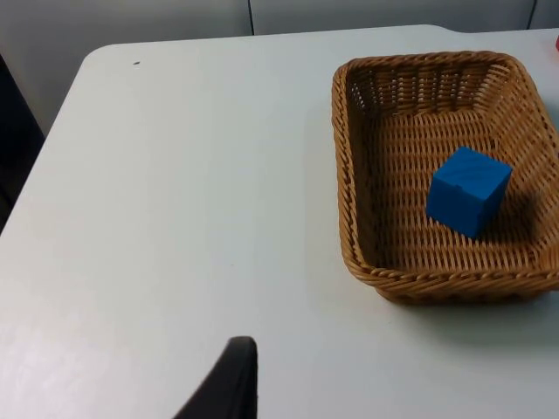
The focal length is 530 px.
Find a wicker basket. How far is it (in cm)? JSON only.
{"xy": [406, 109], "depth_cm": 62.0}
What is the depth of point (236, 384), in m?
0.091
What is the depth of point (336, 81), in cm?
58.0
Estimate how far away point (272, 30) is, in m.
0.852
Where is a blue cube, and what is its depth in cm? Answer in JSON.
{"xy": [466, 192], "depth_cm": 45.9}
